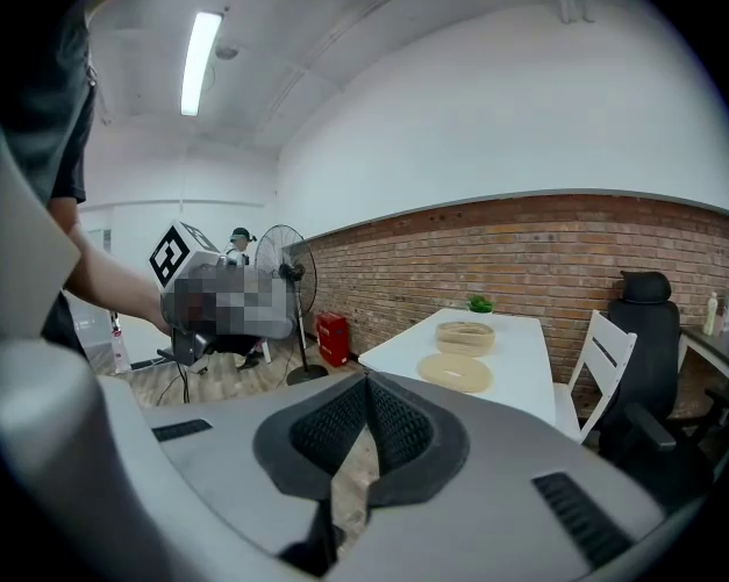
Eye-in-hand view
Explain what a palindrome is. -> A palindrome is a word or phrase that reads the same forwards and backwards.
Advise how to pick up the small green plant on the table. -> Gently, from its base.
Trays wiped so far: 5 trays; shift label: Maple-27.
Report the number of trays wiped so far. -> 5 trays
What's the depth of the spot at pixel 517,378 in this frame, in feet? Digits only. -> 1.3
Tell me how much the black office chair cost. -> Can't tell from the photo.
How far are the spot at pixel 335,333 and the box at 464,337 from each other, in feet? Digits only. -> 4.9
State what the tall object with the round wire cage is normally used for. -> It is used to blow air around and keep people cool.
